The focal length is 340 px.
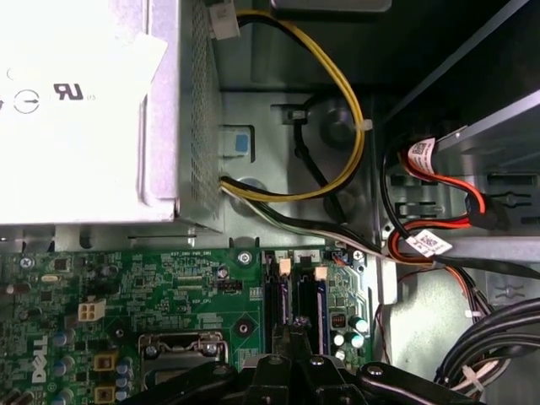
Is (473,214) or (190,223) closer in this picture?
(190,223)

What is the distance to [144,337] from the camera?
0.656ft

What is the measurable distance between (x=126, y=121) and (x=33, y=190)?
2.4cm

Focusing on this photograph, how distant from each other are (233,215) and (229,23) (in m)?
0.117

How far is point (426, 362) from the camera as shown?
0.744 feet

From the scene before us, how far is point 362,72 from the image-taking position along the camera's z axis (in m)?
0.204

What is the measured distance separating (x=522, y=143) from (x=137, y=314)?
227 mm

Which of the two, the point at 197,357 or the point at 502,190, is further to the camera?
the point at 502,190

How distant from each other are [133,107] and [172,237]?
149 millimetres

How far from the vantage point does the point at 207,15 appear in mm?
138

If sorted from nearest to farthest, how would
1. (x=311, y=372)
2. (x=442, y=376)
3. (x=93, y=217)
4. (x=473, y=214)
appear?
1. (x=93, y=217)
2. (x=311, y=372)
3. (x=473, y=214)
4. (x=442, y=376)

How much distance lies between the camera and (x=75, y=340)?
0.200 m

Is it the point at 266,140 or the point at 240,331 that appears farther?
the point at 266,140

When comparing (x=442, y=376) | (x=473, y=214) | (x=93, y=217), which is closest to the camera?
(x=93, y=217)

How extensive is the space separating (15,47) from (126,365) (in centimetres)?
18.0

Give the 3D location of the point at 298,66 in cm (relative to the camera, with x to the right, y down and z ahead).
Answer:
(1.8, -8.4, 19.9)

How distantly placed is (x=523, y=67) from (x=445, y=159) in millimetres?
72

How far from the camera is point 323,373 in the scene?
9.8cm

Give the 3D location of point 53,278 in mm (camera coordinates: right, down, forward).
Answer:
(-131, 43, 201)

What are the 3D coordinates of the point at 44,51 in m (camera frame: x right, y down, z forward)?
(-0.050, -0.035, 0.073)

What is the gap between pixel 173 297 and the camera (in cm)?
20.7

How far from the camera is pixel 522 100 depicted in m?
0.115

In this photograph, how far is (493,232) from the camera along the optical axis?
14.4 cm
